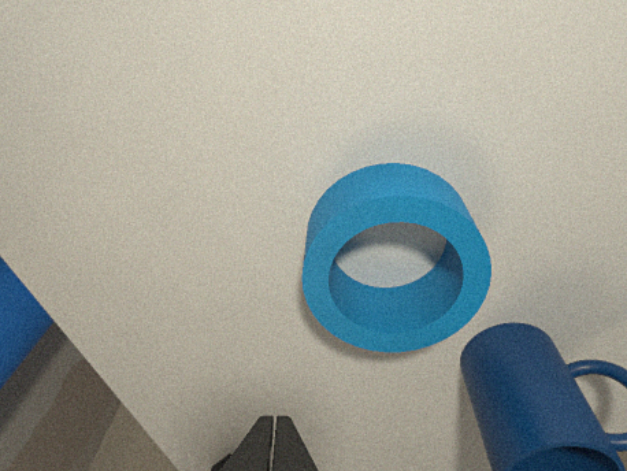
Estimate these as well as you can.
The distance from the camera to point (340, 433) exceeds that to point (279, 270) by 7.7 cm.
Comparing point (140, 438) with point (312, 13), the nearer to the camera is point (312, 13).
The offset in depth of point (70, 241) relative to point (464, 37) is 7.2 cm.
The z-distance from the camera to the mug seen at (546, 415) is 28.0 cm.
Point (440, 180) has a depth from the camera of 29.2 cm.
The estimated distance from the mug seen at (546, 415) to point (312, 13) is 25.7 cm.
